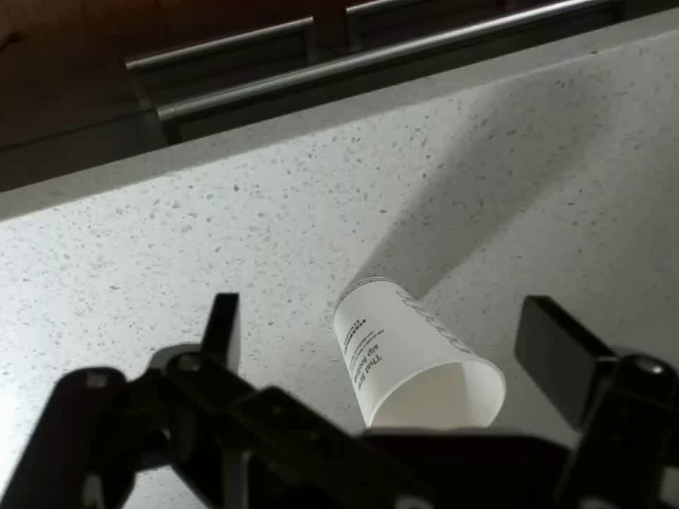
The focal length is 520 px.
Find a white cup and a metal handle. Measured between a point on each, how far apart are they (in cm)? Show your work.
White cup: at (413, 394), depth ≈ 31.1 cm
Metal handle: at (189, 107), depth ≈ 32.9 cm
Offset in the image plane ≈ 22.5 cm
Depth offset = 32.9 - 31.1 = 1.8 cm
Distance = √(offset in the image plane² + depth offset²) = √(22.5² + 1.8²) = 22.6 cm
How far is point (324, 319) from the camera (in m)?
0.348
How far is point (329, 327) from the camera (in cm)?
35.3
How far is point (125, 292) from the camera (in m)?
0.296
